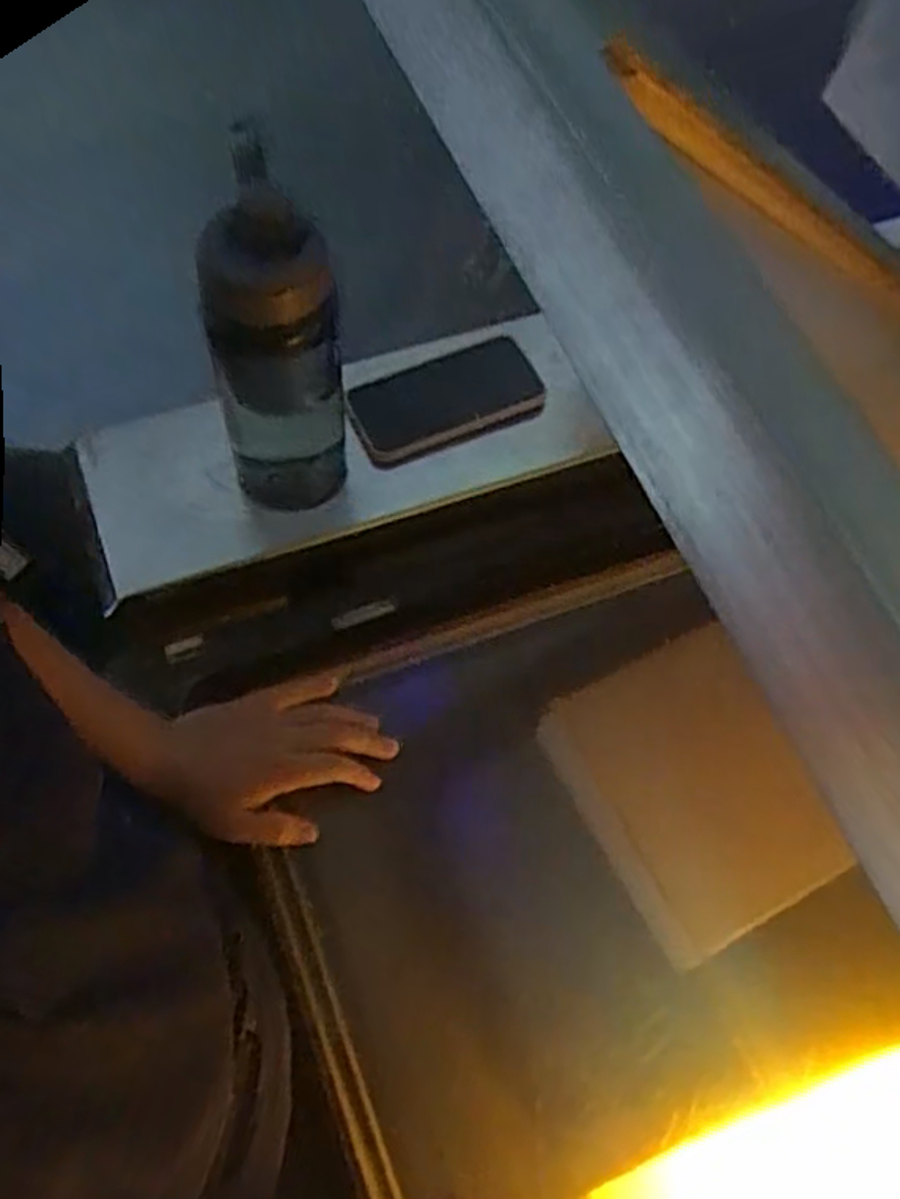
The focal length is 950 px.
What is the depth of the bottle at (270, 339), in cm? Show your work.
Opposite edges: (248, 119), (292, 511)
Actual span across the line of sight ≈ 26.7 cm
Span in the image = √((292 − 248)² + (511 − 119)²) = 394 px
Depth = focal length × actual span ÷ span in the image = 950 × 26.7 ÷ 394 = 64.4 cm
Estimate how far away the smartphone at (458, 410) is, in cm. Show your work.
Opposite edges: (356, 433), (535, 368)
Actual span across the line of sight ≈ 15.3 cm
Span in the image = √((535 − 356)² + (433 − 368)²) = 190 px
Depth = focal length × actual span ÷ span in the image = 950 × 15.3 ÷ 190 = 76.5 cm
